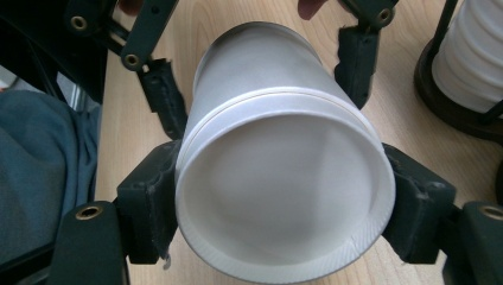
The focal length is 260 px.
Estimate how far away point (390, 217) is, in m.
0.079
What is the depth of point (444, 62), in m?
0.178
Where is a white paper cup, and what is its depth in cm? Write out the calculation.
Location: (285, 181)
Edges: (181, 230), (349, 100)
Apparent span = √((349 - 181)² + (230 - 100)²) = 212 px
Actual span ≈ 5.8 cm
Depth = focal length × actual span / apparent span = 260 × 5.8 / 212 = 7.1 cm
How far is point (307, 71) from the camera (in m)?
0.076
